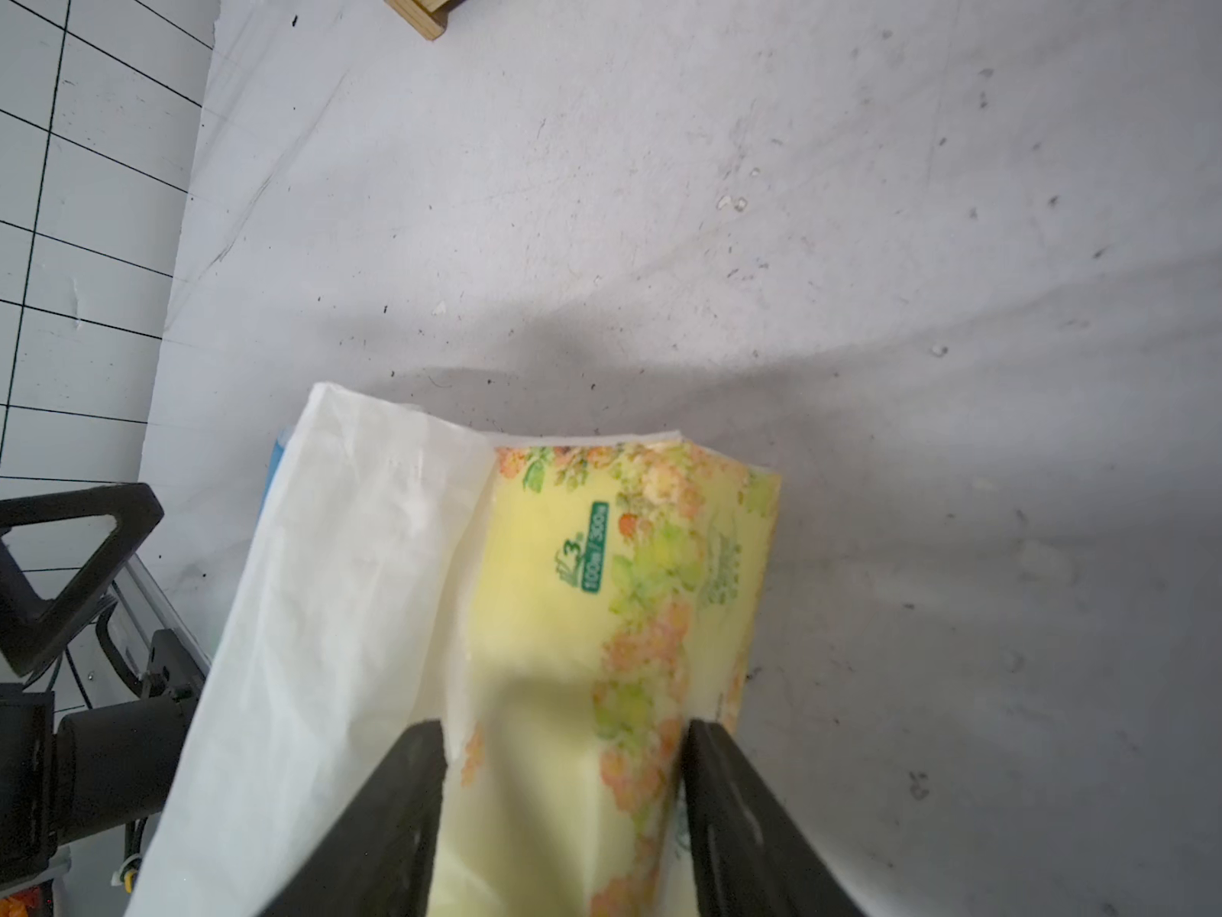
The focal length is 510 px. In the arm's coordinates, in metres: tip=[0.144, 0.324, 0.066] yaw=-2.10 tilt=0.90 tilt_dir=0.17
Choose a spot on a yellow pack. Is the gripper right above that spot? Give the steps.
Yellow pack: at (547, 604)
Going straight down, the gripper lands at: (569, 751)
Gap right in the image ≈ 0.001 m
Gap up in the image ≈ 0.026 m
Image right, in the arm's axes = (cos(yaw), sin(yaw)) = (cos(-2.10), sin(-2.10)) = (-0.505, -0.863)
Image up, in the arm's axes = (-sin(yaw), cos(yaw)) = (0.863, -0.505)
Move = gap right × image right + gap up × image up = 0.001 × (-0.505, -0.863) + 0.026 × (0.863, -0.505) = (0.022, -0.014) m
New position = tip + move = (0.144, 0.324) + (0.022, -0.014) = (0.166, 0.310) m
Length of the move = √(0.022² + (-0.014)²) = 0.026 m
Lined up (within 0.02 m)? 0.026 ≥ 0.02, so no
